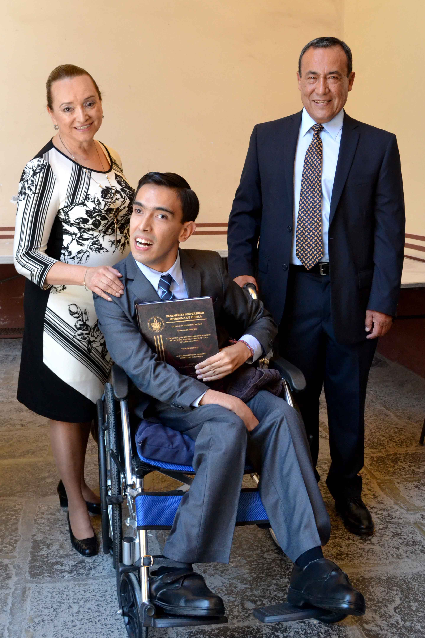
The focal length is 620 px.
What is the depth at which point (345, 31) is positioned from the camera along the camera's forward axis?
5.22 metres

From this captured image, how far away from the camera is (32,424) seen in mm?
3722

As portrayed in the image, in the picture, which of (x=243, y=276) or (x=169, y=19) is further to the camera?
(x=169, y=19)

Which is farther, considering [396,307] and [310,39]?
[310,39]

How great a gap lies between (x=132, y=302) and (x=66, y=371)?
1.46 feet

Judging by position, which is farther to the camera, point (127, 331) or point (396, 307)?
point (396, 307)

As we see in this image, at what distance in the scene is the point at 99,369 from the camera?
2380 millimetres

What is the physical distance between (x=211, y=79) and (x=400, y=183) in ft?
10.4

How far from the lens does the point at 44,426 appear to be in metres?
3.71

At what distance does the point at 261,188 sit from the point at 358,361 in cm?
82

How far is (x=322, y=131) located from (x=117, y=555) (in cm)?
172

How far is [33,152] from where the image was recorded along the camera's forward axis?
5.05 m

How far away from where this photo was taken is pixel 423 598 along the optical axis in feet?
6.93

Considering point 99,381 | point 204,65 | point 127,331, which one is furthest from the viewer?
point 204,65

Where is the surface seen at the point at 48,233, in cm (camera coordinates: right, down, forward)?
(-57, -30, 216)

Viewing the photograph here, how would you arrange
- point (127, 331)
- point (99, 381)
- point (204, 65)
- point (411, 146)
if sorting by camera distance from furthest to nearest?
point (204, 65) > point (411, 146) > point (99, 381) > point (127, 331)

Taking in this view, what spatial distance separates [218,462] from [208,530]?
0.63ft

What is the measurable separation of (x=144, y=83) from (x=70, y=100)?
10.3ft

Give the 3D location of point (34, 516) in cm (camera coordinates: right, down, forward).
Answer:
(-77, 86, 268)

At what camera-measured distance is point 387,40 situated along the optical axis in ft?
14.8

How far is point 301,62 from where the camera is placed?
2.35 m

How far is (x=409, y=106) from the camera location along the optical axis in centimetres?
430

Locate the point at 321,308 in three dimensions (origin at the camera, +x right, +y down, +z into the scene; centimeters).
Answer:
(44, -4, 247)
